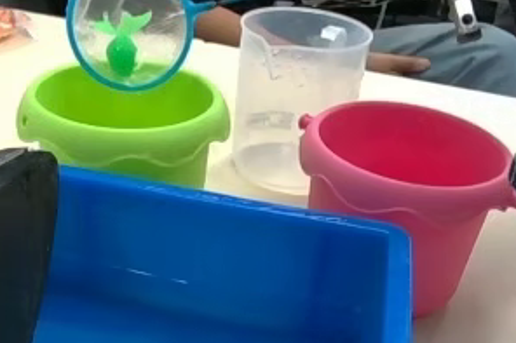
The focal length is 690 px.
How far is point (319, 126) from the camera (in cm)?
36.4
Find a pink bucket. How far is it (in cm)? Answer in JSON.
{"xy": [410, 166], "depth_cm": 41.1}
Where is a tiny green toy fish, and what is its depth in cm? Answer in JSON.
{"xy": [122, 51], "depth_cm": 38.6}
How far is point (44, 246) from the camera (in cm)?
9.4
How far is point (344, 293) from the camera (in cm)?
32.5
